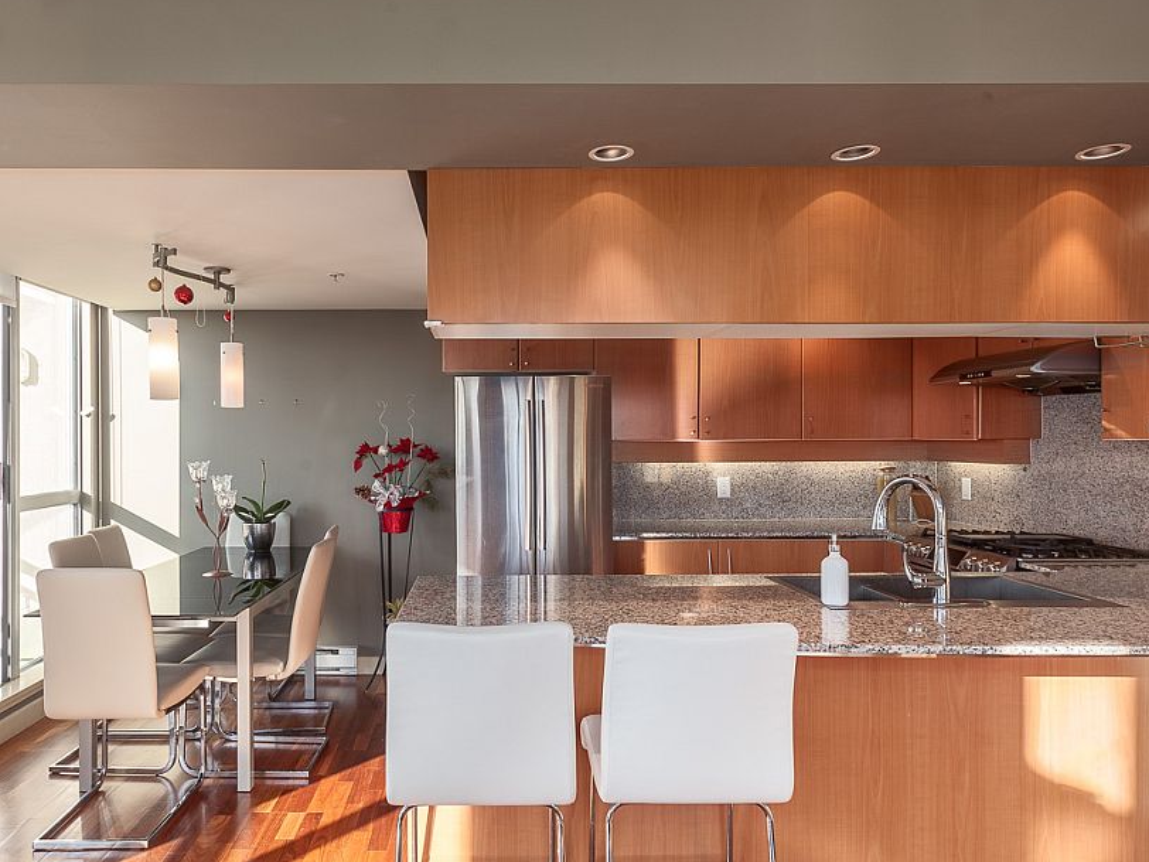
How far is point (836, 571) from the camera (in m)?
2.967
